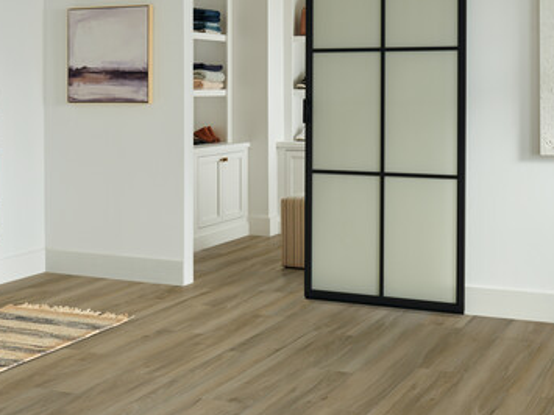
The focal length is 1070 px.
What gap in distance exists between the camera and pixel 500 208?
570 centimetres

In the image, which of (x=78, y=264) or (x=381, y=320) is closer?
(x=381, y=320)

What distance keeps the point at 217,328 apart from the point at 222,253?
8.12 ft

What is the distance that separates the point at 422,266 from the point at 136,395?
2189 mm

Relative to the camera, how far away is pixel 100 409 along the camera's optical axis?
13.2 feet

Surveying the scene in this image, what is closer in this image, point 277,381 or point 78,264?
point 277,381

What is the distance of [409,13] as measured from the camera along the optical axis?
582cm

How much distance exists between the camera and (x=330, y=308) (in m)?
5.98

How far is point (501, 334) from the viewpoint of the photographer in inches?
211

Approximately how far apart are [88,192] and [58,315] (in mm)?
1433

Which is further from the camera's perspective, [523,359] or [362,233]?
[362,233]

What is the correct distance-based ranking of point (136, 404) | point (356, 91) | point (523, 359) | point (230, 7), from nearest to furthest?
point (136, 404), point (523, 359), point (356, 91), point (230, 7)

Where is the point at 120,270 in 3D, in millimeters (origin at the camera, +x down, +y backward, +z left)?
(404, -6765, 996)

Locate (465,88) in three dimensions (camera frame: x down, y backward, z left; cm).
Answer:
(-63, -571, -99)

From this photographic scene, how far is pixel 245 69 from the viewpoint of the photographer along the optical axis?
8.66 meters

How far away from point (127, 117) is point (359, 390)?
9.90 feet

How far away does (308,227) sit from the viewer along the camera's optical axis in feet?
20.2

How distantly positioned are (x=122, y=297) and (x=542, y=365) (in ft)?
8.30

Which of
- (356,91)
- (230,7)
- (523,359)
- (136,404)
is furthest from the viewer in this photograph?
(230,7)

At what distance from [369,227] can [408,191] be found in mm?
308

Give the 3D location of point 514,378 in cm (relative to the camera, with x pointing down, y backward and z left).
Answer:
(73, -456, -100)

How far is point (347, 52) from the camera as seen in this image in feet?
19.7

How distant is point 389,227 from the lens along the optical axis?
234 inches
